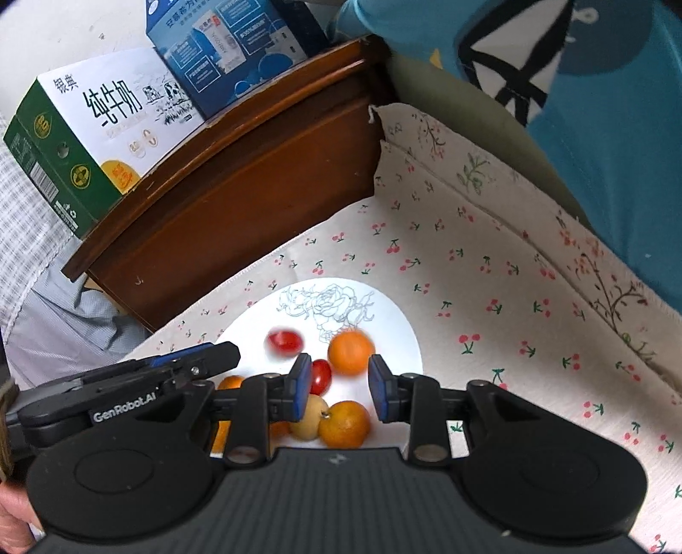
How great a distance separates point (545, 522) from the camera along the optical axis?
32 mm

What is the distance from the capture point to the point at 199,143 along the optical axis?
26.5 cm

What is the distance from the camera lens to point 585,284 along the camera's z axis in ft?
0.404

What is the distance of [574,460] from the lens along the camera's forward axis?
1.74 inches

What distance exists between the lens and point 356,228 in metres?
0.322

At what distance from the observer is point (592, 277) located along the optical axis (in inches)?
4.48

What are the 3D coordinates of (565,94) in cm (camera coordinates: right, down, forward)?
(8.3, -7.0, 7.7)

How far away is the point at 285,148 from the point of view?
0.301 meters

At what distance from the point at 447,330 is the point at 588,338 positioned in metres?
0.096

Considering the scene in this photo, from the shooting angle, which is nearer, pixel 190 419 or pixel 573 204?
pixel 190 419

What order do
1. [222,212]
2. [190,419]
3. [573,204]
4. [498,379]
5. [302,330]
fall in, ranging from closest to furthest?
[190,419]
[573,204]
[498,379]
[302,330]
[222,212]

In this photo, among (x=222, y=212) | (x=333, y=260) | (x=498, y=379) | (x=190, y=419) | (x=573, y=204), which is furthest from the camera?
(x=222, y=212)

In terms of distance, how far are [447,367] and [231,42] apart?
1.722 ft

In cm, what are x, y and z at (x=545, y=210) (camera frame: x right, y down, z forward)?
(10.1, -3.7, 12.8)

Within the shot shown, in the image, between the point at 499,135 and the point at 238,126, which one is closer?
the point at 499,135

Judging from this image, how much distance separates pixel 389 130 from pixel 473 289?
6.65 inches

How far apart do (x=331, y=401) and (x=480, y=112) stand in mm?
203

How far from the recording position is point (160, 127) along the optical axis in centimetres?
37.3

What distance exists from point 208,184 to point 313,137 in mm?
122

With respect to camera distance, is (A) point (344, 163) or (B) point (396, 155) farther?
(A) point (344, 163)

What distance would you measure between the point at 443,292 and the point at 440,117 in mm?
133

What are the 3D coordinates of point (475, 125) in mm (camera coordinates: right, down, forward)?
(83, -98, 161)

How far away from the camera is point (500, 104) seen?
122mm
